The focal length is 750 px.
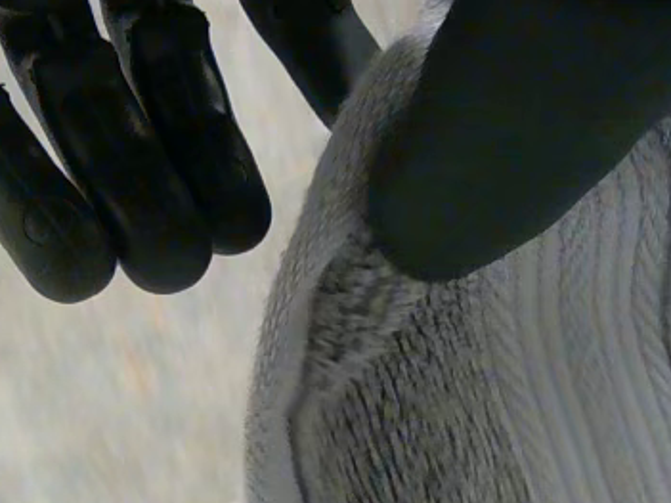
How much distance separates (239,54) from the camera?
2.105 ft

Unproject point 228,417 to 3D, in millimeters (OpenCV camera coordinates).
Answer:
(-97, 151, 667)

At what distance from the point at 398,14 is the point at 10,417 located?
48.2cm

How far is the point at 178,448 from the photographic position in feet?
2.148

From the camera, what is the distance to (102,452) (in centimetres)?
63.4

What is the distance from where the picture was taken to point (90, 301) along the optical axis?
618 millimetres

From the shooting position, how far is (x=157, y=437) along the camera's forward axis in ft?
2.125

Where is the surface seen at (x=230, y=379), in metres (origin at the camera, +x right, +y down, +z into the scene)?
(-0.095, 0.116, 0.665)

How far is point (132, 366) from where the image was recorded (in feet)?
2.084

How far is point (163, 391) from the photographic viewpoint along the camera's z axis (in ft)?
2.118

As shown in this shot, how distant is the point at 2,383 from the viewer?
1.977ft

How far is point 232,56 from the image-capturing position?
0.640 metres

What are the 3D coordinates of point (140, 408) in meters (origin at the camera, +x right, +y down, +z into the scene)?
(-0.172, 0.138, 0.641)
